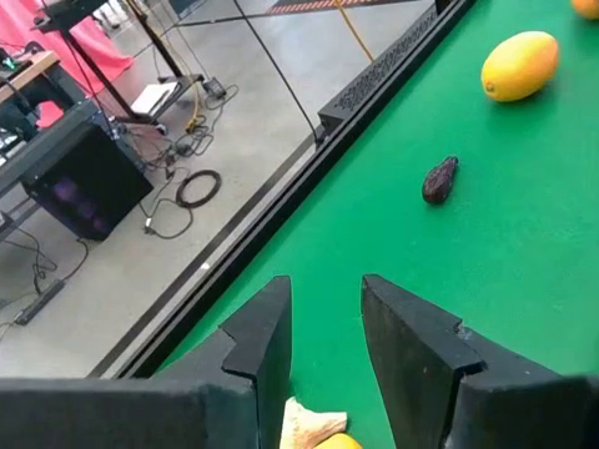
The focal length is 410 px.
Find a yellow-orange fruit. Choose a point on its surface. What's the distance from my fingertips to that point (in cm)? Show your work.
Where the fingertips would meet: at (324, 299), depth ≈ 11.0 cm
Yellow-orange fruit: at (521, 64), depth ≈ 37.7 cm
Ahead = object depth - fingertip depth = 37.7 - 11.0 = 26.7 cm
Right of the fingertips ≈ 21.0 cm
Down from the fingertips ≈ -17.4 cm
Total distance = √(ahead² + right² + down²) = √(26.7² + 21.0² + (-17.4)²) = 38.2 cm
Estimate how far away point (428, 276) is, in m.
0.32
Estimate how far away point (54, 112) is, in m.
2.26
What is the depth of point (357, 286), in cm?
34.5
